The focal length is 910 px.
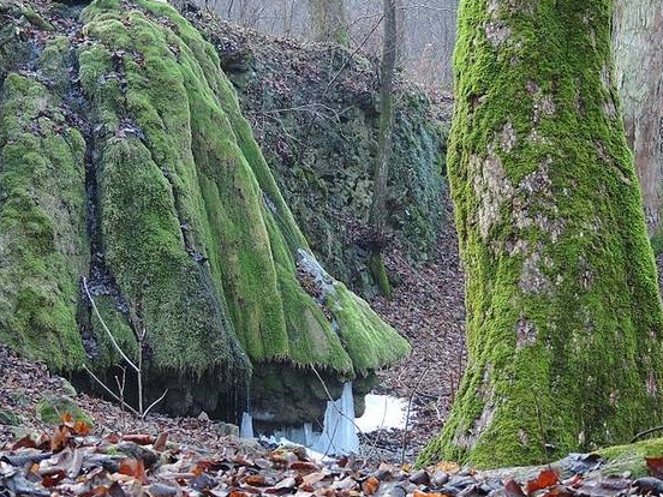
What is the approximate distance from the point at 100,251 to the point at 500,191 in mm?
6352

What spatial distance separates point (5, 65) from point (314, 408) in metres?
5.67

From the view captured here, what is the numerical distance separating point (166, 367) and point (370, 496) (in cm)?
625

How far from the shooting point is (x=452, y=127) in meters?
5.39

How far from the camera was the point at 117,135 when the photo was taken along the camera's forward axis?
10.8m

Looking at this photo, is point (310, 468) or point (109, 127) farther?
point (109, 127)

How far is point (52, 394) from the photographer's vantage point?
8.31m

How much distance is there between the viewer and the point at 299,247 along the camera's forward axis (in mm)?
12588

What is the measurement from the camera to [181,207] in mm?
10726

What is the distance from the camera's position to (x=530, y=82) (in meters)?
4.89

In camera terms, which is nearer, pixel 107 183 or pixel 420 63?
pixel 107 183

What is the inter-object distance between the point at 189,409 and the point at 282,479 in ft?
20.6

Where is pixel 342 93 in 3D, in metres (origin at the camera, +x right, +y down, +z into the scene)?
(0.24, -3.27, 19.18)

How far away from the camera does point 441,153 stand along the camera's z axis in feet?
72.2

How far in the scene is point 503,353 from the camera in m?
4.69

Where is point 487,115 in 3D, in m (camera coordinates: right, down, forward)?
(0.85, -0.73, 4.98)

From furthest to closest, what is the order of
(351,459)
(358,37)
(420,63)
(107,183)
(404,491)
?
(420,63)
(358,37)
(107,183)
(351,459)
(404,491)

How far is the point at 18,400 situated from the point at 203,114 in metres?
5.19

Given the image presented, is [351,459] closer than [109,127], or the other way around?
[351,459]

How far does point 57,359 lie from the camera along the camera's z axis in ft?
29.7

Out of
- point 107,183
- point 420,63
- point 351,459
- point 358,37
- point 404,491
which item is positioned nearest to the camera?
point 404,491

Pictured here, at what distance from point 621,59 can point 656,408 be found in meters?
12.9

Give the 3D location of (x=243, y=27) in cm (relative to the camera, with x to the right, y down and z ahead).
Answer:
(-187, -471, 1946)
